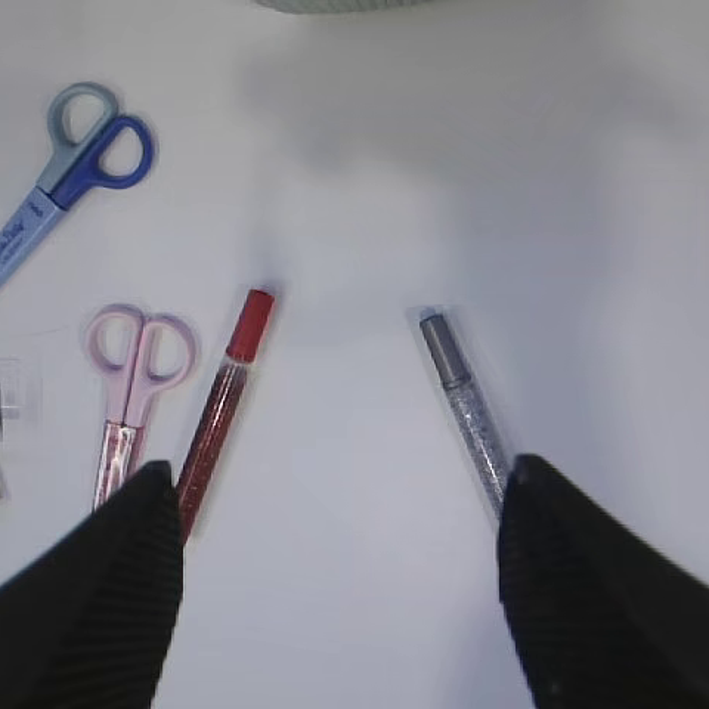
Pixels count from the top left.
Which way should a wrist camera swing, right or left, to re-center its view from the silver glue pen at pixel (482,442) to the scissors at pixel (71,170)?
left
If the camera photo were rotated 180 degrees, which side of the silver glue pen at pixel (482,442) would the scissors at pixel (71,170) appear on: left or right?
right
